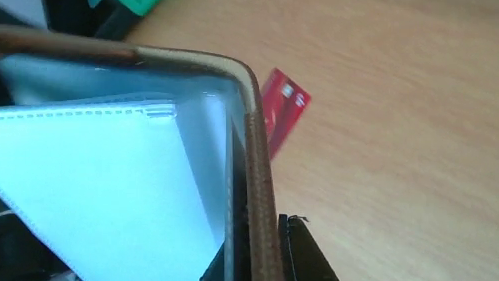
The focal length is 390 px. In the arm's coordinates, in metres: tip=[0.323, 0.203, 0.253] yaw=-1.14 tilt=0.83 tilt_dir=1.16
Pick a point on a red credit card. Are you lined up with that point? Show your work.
Red credit card: pixel (285, 100)
Going straight down, the gripper lands at: (461, 179)
Offset right in the image ≈ -0.153 m
Offset up in the image ≈ 0.068 m
Image right, in the arm's axes = (cos(yaw), sin(yaw)) = (cos(-1.14), sin(-1.14)) = (0.418, -0.909)
Image up, in the arm's axes = (-sin(yaw), cos(yaw)) = (0.909, 0.418)
Move = offset right × image right + offset up × image up = -0.153 × (0.418, -0.909) + 0.068 × (0.909, 0.418) = (-0.002, 0.168) m
New position = tip + move = (0.323, 0.203) + (-0.002, 0.168) = (0.321, 0.371) m
Distance to move = √((-0.002)² + 0.168²) = 0.168 m
Lined up (within 0.02 m)? 0.168 ≥ 0.02, so no
